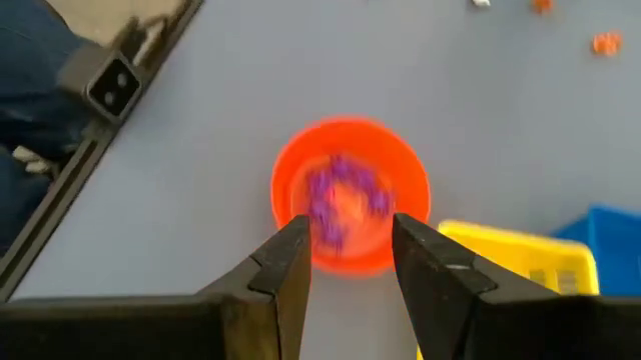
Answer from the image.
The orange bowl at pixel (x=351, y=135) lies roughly 0.167 metres from the fingertips.
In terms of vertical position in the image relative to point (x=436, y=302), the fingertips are further up.
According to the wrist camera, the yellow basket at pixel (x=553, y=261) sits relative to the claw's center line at 0.085 metres down.
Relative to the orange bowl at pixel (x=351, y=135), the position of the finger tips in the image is lower.
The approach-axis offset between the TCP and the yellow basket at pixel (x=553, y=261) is 0.108 metres.
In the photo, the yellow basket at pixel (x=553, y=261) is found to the right of the gripper.
